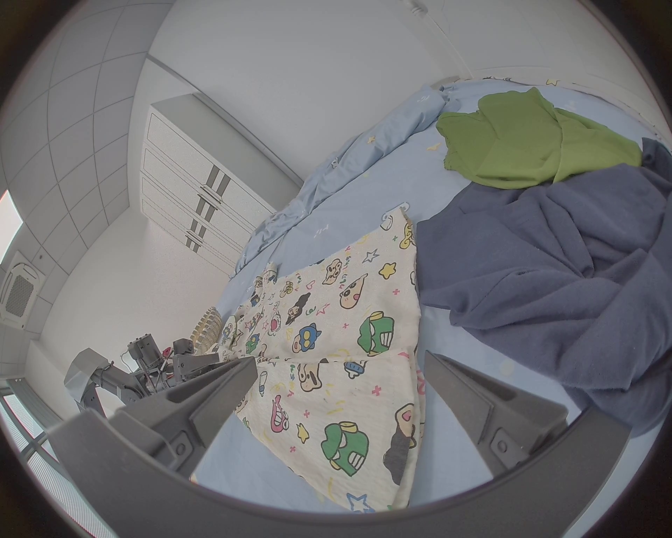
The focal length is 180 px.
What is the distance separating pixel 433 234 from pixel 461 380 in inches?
6.41

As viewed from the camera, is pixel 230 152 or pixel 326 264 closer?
pixel 326 264

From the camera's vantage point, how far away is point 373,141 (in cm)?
49.6

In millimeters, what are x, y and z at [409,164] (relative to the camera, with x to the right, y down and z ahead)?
(162, -228, 344)

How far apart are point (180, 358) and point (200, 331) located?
0.640 metres

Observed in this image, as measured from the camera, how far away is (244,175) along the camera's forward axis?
1.267m

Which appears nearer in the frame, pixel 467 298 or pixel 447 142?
pixel 467 298

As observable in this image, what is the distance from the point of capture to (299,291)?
1.144ft

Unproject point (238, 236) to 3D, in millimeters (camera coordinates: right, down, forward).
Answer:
(-992, -331, 1717)

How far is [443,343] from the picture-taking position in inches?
4.89

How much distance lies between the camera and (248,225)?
1.579m

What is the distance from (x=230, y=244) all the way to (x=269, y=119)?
51.53 inches

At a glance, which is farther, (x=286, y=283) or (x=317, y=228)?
(x=317, y=228)

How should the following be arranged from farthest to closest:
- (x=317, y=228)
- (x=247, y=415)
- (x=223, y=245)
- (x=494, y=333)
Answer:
(x=223, y=245)
(x=317, y=228)
(x=247, y=415)
(x=494, y=333)

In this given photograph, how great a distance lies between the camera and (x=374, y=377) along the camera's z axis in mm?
129

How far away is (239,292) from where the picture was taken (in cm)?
76.4

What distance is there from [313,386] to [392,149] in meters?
0.611

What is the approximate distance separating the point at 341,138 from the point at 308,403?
5.571 feet

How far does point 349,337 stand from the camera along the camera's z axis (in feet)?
0.628

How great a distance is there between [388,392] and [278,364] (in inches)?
6.53

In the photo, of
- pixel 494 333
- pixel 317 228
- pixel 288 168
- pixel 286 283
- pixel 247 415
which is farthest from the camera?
pixel 288 168

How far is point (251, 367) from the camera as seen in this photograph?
8.5 centimetres

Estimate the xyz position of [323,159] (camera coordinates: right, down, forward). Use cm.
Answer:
(-10.5, -99.9, 149.7)
